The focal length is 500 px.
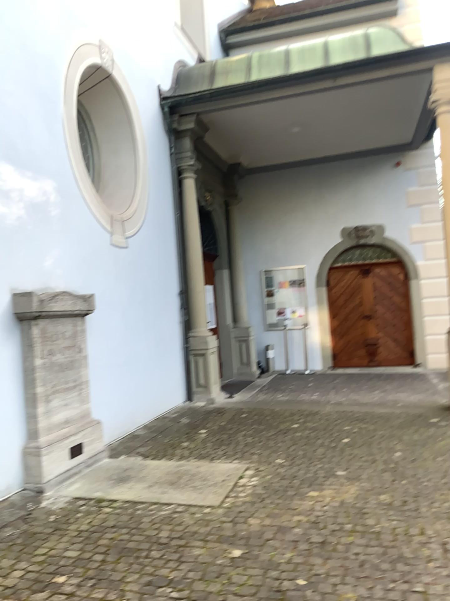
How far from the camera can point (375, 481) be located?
3.76m

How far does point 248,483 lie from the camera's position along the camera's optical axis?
3.86 metres

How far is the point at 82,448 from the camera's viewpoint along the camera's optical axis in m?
4.19

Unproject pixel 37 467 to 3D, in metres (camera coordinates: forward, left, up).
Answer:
(3.86, 1.45, -1.34)

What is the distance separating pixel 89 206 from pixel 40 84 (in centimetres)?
116

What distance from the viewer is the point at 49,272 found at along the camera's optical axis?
431 centimetres

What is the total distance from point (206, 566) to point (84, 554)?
0.77 metres

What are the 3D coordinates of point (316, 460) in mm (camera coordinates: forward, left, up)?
(4324, -803, -1442)

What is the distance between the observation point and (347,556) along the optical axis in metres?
2.65

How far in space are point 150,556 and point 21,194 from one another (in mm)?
2914

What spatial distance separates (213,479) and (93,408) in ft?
4.21

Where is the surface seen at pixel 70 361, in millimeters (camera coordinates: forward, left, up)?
(4309, 1330, -584)

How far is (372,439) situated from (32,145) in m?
4.13

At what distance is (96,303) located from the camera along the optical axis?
16.0 ft

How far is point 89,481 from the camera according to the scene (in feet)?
13.5

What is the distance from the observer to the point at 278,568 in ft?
8.37

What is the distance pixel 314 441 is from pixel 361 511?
1645 mm

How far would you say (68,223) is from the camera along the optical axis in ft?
15.2
